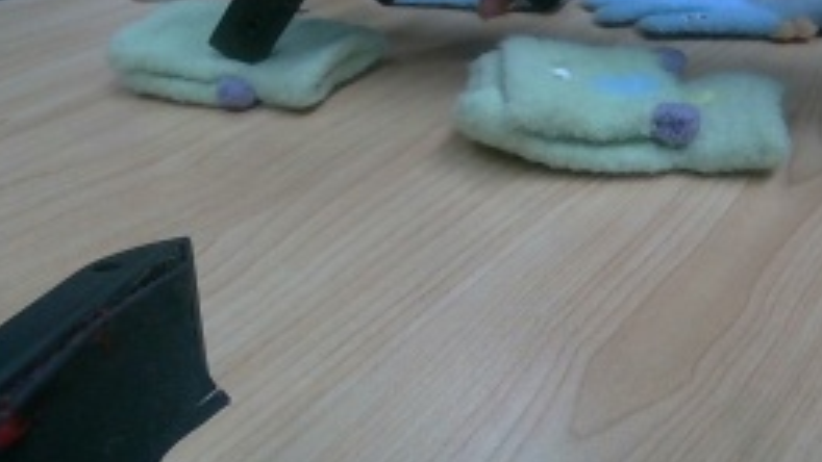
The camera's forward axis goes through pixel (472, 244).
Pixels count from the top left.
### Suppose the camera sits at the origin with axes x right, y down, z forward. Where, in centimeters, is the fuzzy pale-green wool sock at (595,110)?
(4.1, -4.5, 22.7)

